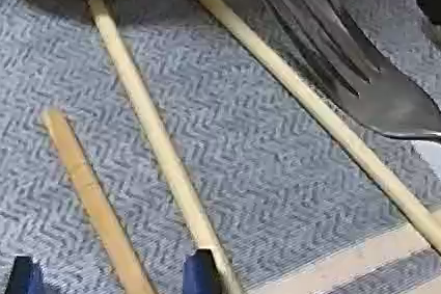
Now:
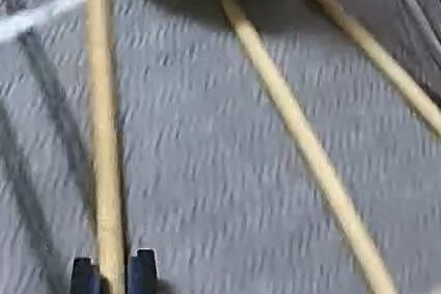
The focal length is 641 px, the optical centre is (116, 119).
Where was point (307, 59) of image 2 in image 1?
[172, 45]
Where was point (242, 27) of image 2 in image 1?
[101, 17]
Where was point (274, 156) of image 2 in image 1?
[120, 136]
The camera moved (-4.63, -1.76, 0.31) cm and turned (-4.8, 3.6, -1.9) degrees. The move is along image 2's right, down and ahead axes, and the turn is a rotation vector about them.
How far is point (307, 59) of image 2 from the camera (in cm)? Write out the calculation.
Same point in image 1: (172, 45)
Lens distortion: too large to triangulate
Depth by eye ≈ 16.6 cm
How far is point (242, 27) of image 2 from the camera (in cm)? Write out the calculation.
Same point in image 1: (101, 17)
Lens distortion: small
Without the rotation = (101, 17) rotated by (4.8, -3.6, 1.9) degrees = (64, -41)
Parallax in x = 64 − 242 = -178 px
Pixels from centre = 64 − 116 = -52 px
Depth = (focal length × move right − pixels from centre × move ahead) / parallax = (641 × (-4.63) − (-52) × 0.31) / (-178) = (-2967.83 − (-16.12)) / (-178) = -2951.71 / (-178) = 16.6 cm
